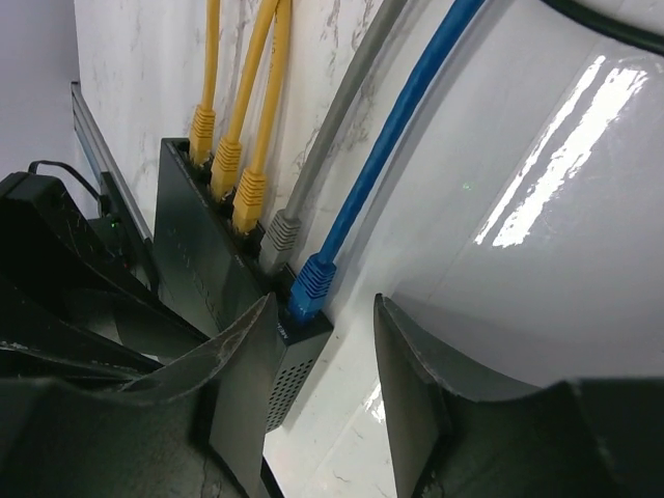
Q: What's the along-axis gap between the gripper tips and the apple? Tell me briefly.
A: I can't answer that: there isn't an apple in the photo.
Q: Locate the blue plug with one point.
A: (311, 288)
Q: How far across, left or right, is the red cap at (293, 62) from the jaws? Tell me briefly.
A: I don't see a red cap.
